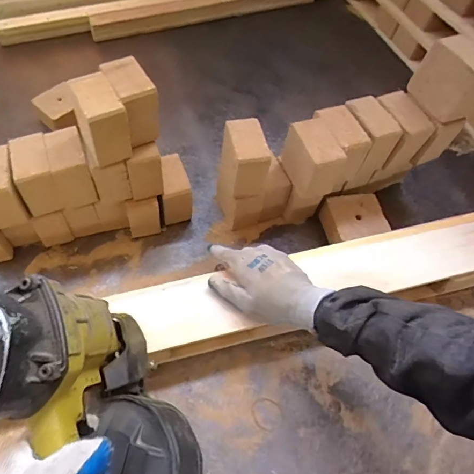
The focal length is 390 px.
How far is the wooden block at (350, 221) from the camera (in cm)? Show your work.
Opposite edges: (320, 222), (381, 208)
True size ~ 11.1 cm
Size in pixels = sqrt((381 - 320)**2 + (222 - 208)**2) = 63 px
Depth = focal length * true size / size in pixels = 390 * 11.1 / 63 = 68.7 cm
